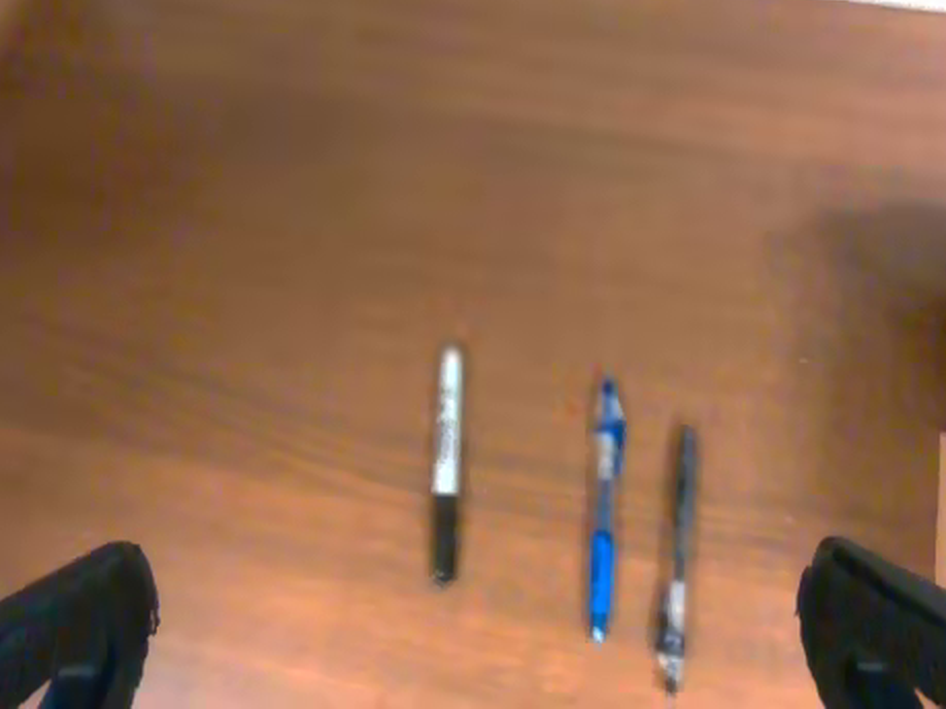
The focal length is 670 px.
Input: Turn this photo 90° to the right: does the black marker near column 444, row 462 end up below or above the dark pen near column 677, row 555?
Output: Above.
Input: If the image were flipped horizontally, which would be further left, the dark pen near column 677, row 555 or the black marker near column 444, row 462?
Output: The dark pen.
